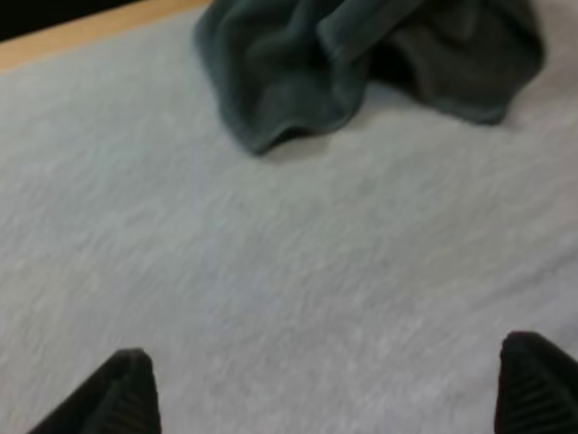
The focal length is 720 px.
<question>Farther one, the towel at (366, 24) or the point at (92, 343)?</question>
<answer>towel at (366, 24)</answer>
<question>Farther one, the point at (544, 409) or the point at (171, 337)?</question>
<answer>point at (171, 337)</answer>
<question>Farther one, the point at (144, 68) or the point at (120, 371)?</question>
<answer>point at (144, 68)</answer>
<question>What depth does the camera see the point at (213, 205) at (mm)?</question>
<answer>494</answer>
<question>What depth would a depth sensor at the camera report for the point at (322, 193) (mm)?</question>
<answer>499</answer>
